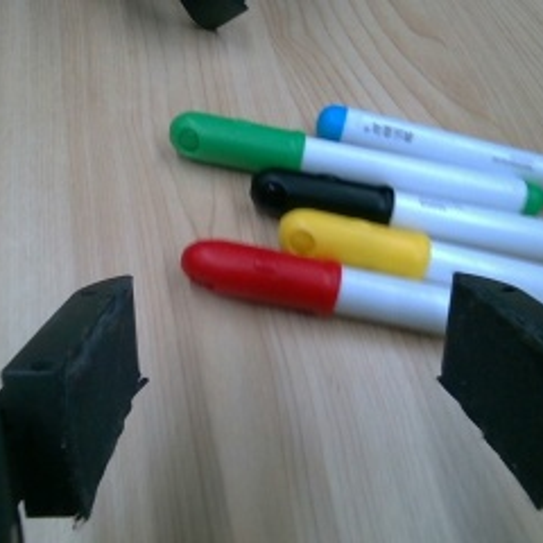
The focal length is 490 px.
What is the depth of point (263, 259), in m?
0.144
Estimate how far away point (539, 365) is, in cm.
7.2
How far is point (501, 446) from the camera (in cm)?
8.2
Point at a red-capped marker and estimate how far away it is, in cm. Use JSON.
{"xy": [256, 274], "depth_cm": 14.3}
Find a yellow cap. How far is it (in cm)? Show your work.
Position in the image: (329, 236)
Edge pixels: (282, 227), (428, 258)
Span in pixels = sqrt((428 - 282)^2 + (258 - 227)^2) = 149 px
True span ≈ 4.6 cm
Depth = focal length * true span / span in pixels = 490 * 4.6 / 149 = 15.1 cm
